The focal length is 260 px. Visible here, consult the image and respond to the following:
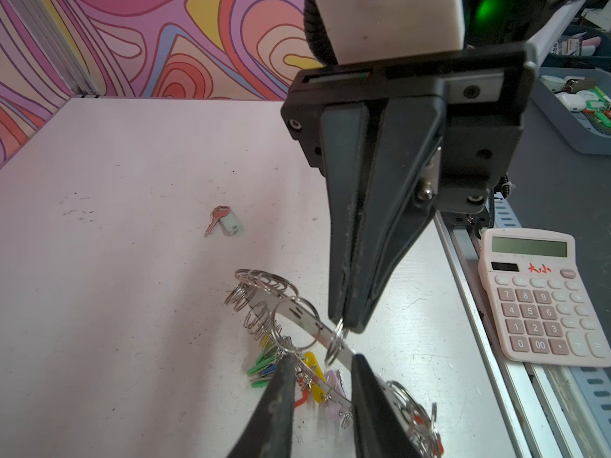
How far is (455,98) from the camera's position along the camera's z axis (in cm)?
9.8

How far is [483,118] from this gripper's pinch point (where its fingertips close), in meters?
0.113

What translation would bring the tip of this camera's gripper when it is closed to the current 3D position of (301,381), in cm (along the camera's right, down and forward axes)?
(-0.9, 9.8, 17.2)

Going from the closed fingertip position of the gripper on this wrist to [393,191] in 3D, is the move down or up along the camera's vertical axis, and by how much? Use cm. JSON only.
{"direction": "up", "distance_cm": 6.2}

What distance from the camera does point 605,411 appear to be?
24.4 cm

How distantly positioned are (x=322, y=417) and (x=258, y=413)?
0.227 m

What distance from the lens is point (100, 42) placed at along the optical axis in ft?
1.901

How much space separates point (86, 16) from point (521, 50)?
772 millimetres

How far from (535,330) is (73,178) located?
27.16 inches

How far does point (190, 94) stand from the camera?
659 mm

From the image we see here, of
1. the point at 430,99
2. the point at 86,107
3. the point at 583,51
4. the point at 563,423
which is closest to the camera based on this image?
the point at 430,99

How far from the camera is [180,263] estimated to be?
356 millimetres

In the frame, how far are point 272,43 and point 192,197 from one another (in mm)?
379

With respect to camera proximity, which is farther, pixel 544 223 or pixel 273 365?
pixel 544 223

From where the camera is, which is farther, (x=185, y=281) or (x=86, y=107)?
(x=86, y=107)

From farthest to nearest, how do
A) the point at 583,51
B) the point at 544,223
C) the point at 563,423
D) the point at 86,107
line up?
the point at 583,51, the point at 86,107, the point at 544,223, the point at 563,423

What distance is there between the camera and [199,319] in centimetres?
31.3

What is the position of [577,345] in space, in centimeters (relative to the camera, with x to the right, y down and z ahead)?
(29.9, 11.9, 26.2)

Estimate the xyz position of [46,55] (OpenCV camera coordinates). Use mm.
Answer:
(-538, -341, 571)

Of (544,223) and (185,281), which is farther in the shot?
(544,223)

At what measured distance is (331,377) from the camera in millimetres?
270

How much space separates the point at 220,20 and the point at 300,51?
0.564 ft

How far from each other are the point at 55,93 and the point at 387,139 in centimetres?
79.7

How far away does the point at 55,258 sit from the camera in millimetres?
366

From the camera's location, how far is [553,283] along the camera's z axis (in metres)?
0.293

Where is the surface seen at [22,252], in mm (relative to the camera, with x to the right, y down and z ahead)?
(-377, 29, 373)

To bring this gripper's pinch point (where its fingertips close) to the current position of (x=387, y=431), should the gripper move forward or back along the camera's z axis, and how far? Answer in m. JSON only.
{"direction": "back", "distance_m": 0.034}
